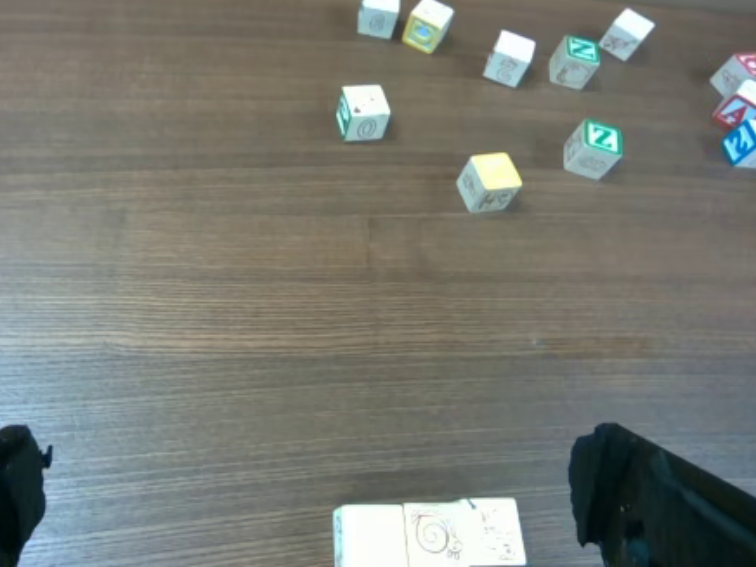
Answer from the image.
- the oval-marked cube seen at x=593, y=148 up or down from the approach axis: down
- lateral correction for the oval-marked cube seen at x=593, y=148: right
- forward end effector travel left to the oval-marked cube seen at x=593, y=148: 346 millimeters
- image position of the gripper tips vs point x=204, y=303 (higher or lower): lower
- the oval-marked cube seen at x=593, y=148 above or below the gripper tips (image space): above
